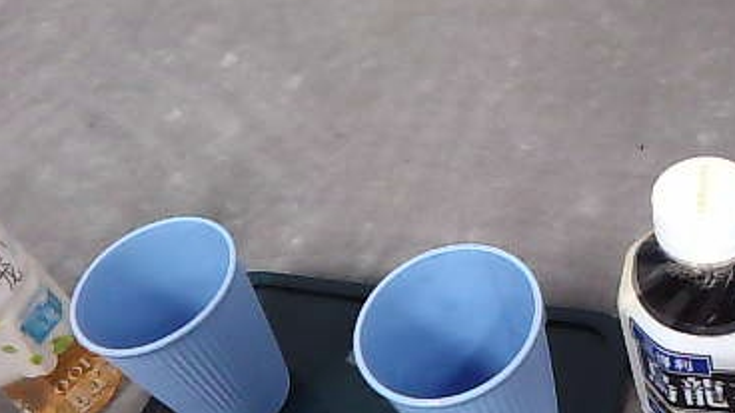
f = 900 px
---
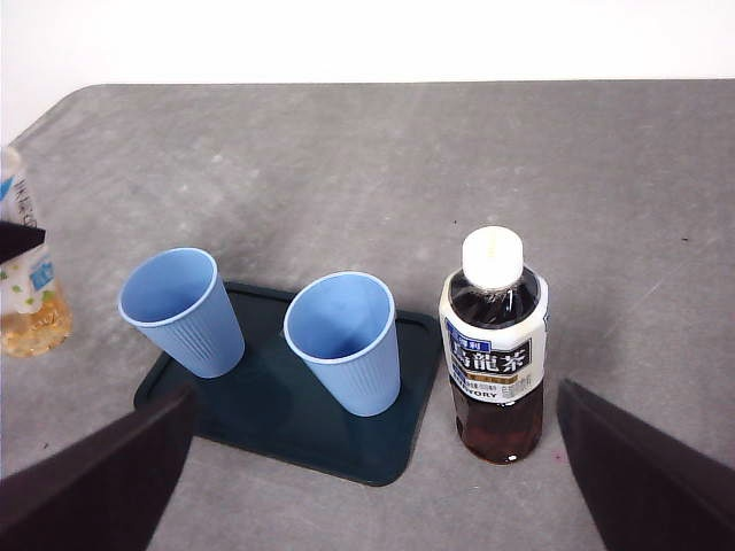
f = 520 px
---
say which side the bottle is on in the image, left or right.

right

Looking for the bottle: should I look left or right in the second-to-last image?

right

